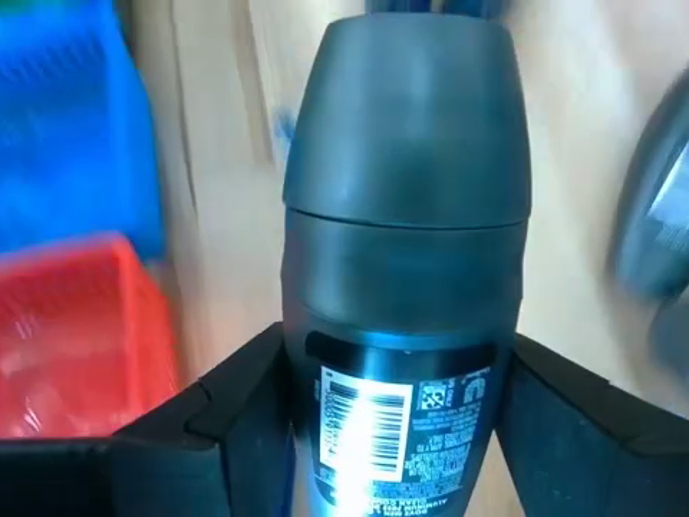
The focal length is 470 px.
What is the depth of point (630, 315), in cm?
19.9
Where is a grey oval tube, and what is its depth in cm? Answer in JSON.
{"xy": [406, 181], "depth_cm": 6.9}
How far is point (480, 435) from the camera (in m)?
0.085
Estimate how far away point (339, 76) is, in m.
0.072
